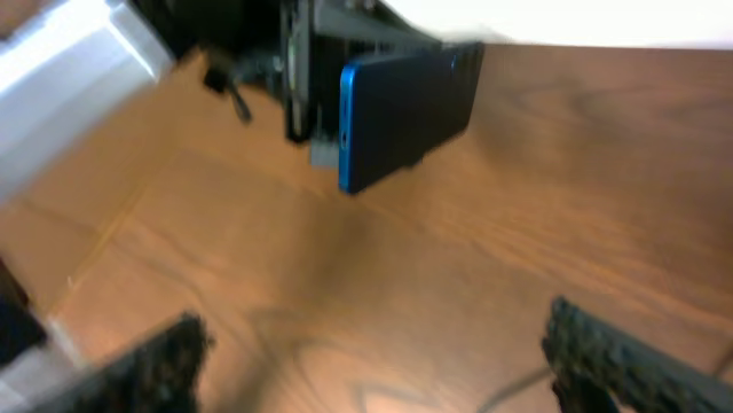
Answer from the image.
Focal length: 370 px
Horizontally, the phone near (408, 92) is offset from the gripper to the right.
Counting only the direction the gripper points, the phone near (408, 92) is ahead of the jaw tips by 7 in.
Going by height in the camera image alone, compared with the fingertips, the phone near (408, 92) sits higher.
